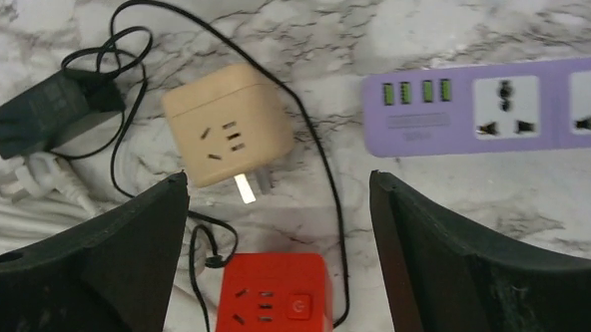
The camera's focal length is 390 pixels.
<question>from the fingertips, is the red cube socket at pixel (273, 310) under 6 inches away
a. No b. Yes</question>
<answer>b</answer>
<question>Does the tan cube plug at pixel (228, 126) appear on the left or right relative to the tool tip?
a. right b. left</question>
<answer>b</answer>
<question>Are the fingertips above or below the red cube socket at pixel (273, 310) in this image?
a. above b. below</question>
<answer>a</answer>
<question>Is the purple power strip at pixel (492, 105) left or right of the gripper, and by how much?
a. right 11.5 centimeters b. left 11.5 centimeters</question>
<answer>a</answer>
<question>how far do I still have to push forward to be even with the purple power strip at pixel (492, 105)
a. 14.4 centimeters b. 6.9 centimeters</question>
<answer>b</answer>
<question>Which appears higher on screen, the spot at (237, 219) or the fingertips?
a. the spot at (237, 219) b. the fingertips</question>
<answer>b</answer>
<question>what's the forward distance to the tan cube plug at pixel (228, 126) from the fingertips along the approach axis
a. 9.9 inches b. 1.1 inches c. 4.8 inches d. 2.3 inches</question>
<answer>d</answer>
